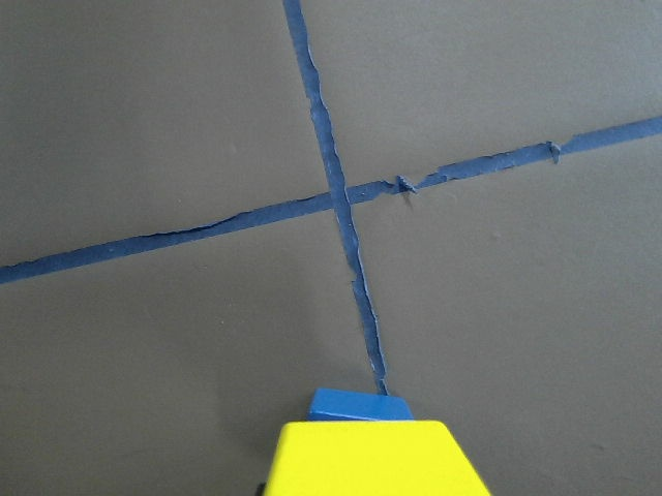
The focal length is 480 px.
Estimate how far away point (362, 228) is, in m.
0.274
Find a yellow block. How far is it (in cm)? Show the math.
Position in the image: (410, 457)
Edges: (274, 458), (465, 458)
Size in the image = 465 - 274 = 191 px
Actual size ~ 5.1 cm
Distance = focal length * actual size / size in the image = 480 * 5.1 / 191 = 12.8 cm
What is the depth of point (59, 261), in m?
0.277
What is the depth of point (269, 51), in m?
0.285
